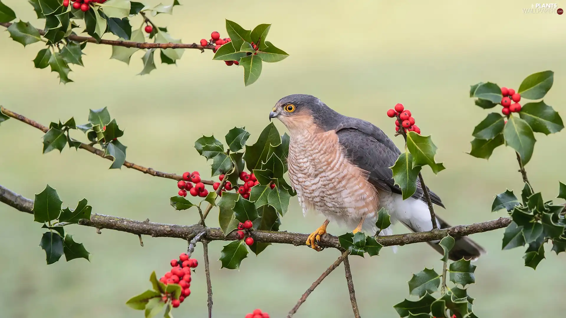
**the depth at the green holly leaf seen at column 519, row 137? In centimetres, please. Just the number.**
92.9

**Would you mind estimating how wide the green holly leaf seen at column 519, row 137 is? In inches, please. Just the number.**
1.3

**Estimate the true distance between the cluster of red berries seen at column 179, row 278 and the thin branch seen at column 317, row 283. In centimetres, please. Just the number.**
19.8

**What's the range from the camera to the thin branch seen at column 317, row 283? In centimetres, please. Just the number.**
105.3

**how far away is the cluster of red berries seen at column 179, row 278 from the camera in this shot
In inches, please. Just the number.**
37.6

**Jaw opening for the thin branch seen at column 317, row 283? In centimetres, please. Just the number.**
0.8

